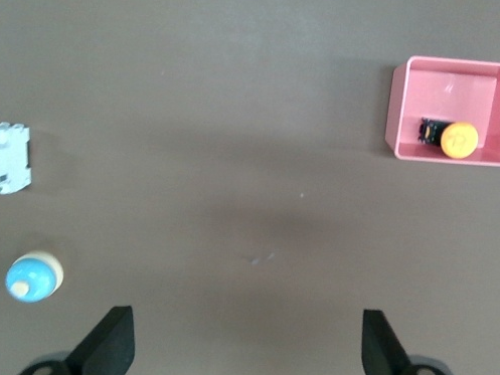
Turn this picture through a full turn: is the yellow button seen at (x=459, y=141) then on the left or right of it?
right
Should someone behind the camera, looking the same way, grab the pink bin seen at (x=486, y=95) with their right or left hand if they want to reach across their body?
left
